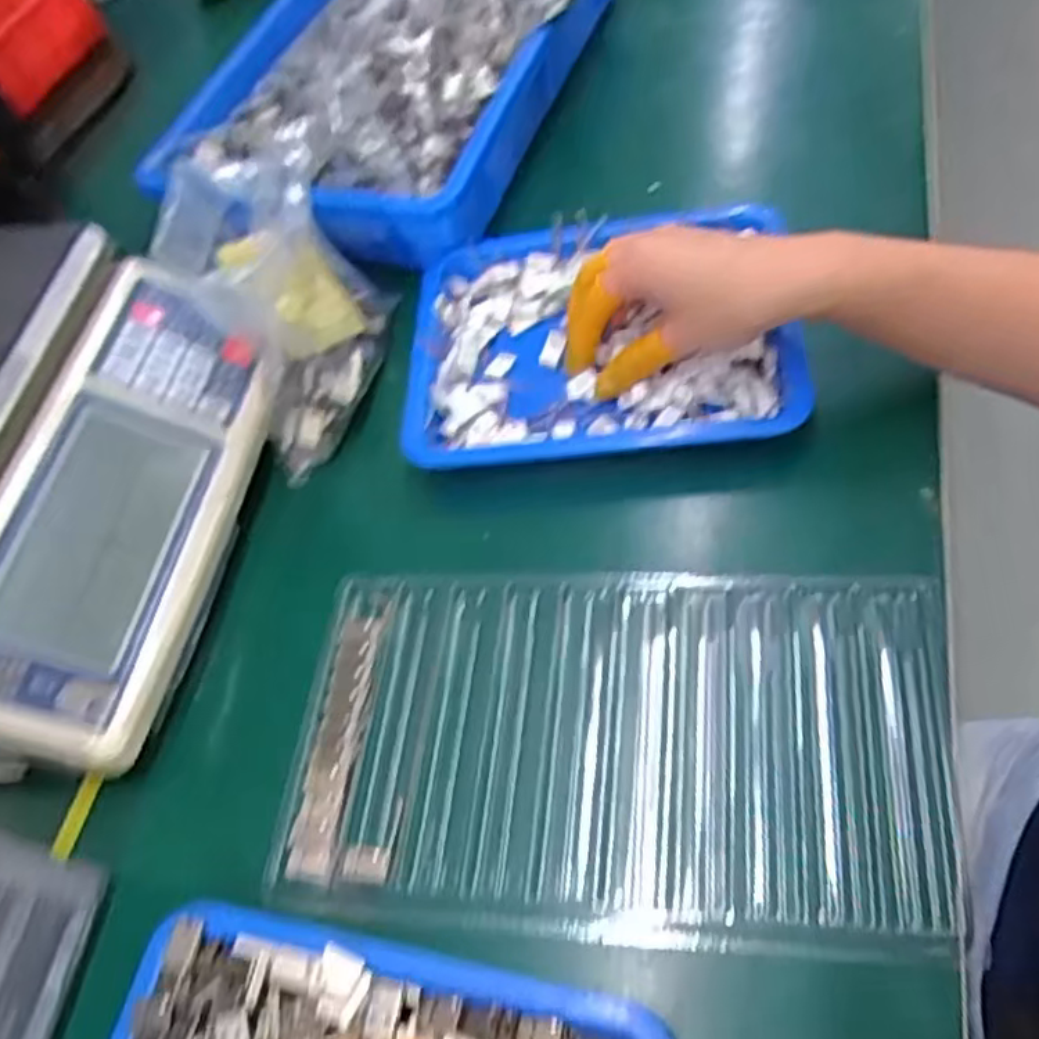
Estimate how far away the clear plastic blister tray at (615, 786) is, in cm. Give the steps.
Edge pixels: (289, 781), (953, 781)
Physical size ≈ 30.3 cm
Size in the image = 953 − 289 = 664 px
Focal length ≈ 840 px
Distance = focal length × physical size / size in the image = 840 × 30.3 / 664 = 38.3 cm
